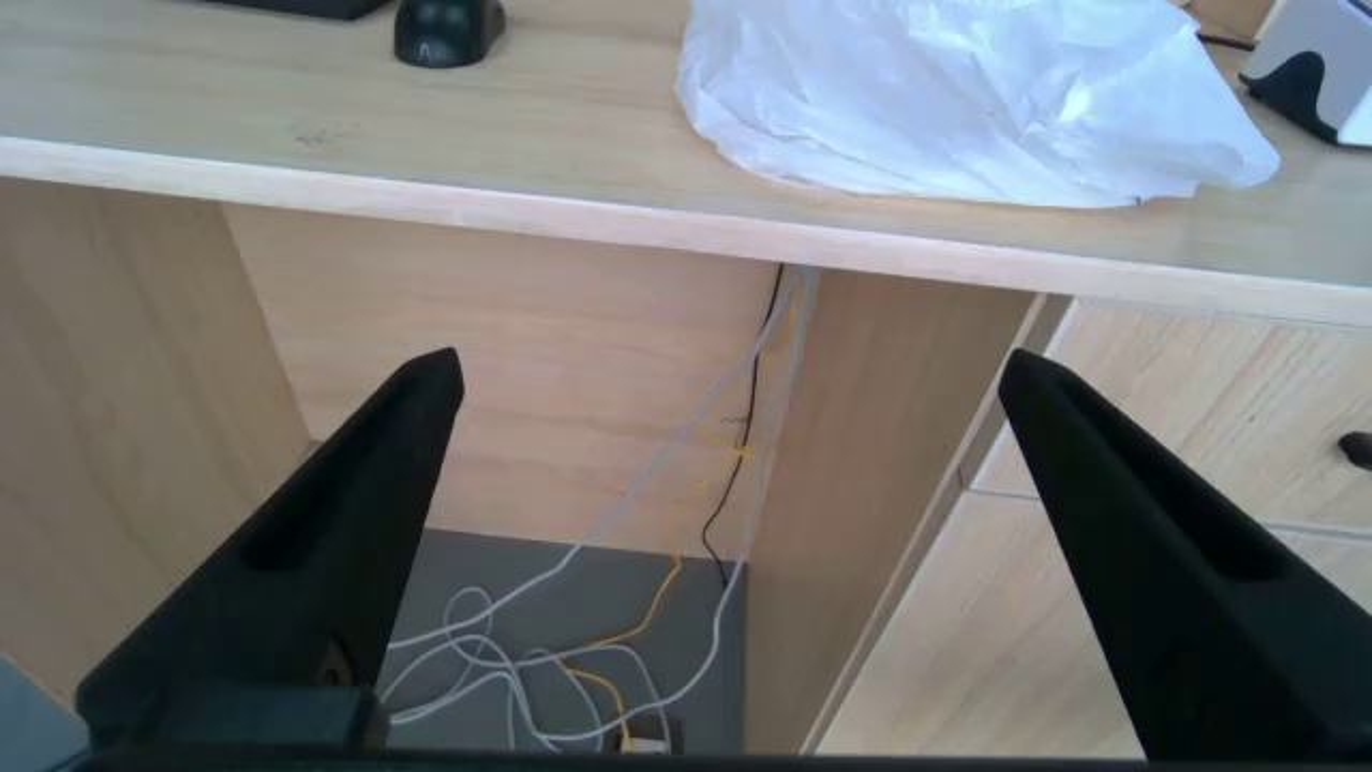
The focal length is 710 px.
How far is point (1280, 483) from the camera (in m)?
0.353
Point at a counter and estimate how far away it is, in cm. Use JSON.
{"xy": [429, 194], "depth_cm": 27.2}
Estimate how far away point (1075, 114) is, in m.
0.237
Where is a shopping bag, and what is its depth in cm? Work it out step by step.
Location: (967, 97)
Edge pixels: (682, 104), (1240, 104)
Size in pixels = 1240 − 682 = 558 px
True size ≈ 22.3 cm
Distance = focal length × true size / size in pixels = 710 × 22.3 / 558 = 28.4 cm
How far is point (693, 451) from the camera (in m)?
1.080
